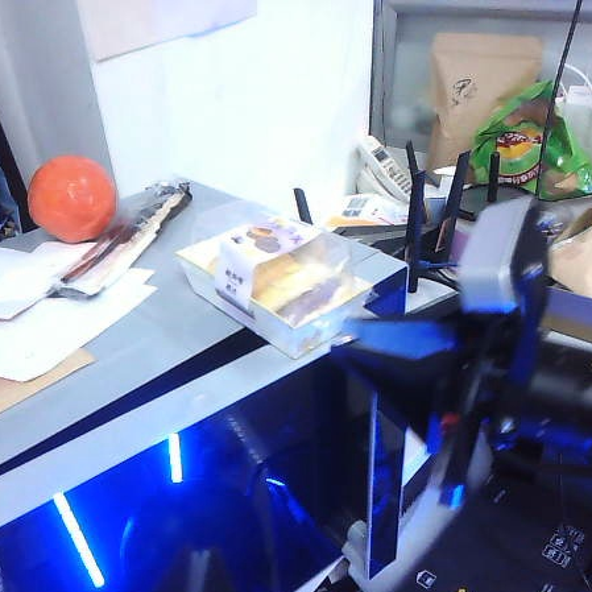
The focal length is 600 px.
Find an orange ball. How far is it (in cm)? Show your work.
Pixel: (71, 198)
Endpoints: (28, 199), (115, 199)
Span in the image = 115 - 28 = 87 px
Physical span ~ 7.5 cm
Distance from the camera = focal length * physical span / span in the image = 600 * 7.5 / 87 = 51.7 cm
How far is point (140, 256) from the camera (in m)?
0.531
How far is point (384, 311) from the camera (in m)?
0.500
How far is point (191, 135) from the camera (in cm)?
86.7
